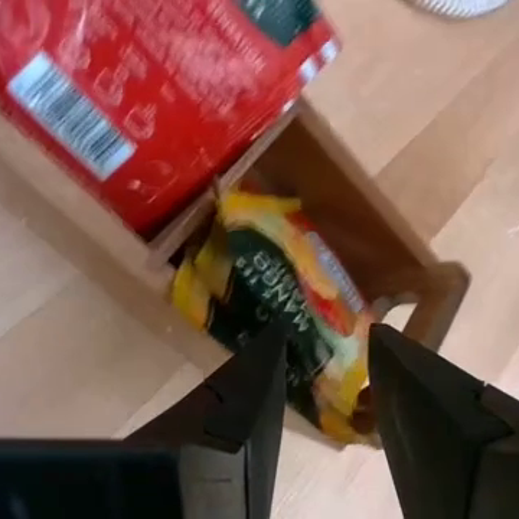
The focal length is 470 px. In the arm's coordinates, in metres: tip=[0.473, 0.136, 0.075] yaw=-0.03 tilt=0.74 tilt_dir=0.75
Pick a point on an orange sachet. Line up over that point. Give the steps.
Orange sachet: at (280, 289)
Where the gripper would land: (194, 341)
Error right in the image: about 0.002 m
Error up in the image: about 0.015 m
Image right, in the arm's axes = (cos(yaw), sin(yaw)) = (cos(-0.03), sin(-0.03)) = (1.000, -0.030)
Image up, in the arm's axes = (-sin(yaw), cos(yaw)) = (0.030, 1.000)
Move = error right * image right + error up * image up = 0.002 * (1.000, -0.030) + 0.015 * (0.030, 1.000) = (0.002, 0.015) m
New position = tip + move = (0.473, 0.136) + (0.002, 0.015) = (0.475, 0.151) m
Length of the move = sqrt(0.002^2 + 0.015^2) = 0.015 m
Lined up before the move (within 0.02 m)? 0.015 < 0.02, so yes
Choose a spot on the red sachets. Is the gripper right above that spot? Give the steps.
Red sachets: at (143, 87)
Where the gripper would land: (194, 341)
Error right in the image: about -0.038 m
Error up in the image: about 0.065 m
Image right, in the arm's axes = (cos(yaw), sin(yaw)) = (cos(-0.03), sin(-0.03)) = (1.000, -0.030)
Image up, in the arm's axes = (-sin(yaw), cos(yaw)) = (0.030, 1.000)
Move = error right * image right + error up * image up = -0.038 * (1.000, -0.030) + 0.065 * (0.030, 1.000) = (-0.036, 0.066) m
New position = tip + move = (0.473, 0.136) + (-0.036, 0.066) = (0.437, 0.202) m
Length of the move = sqrt((-0.036)^2 + 0.066^2) = 0.075 m
Lined up (within 0.02 m)? 0.075 >= 0.02, so no
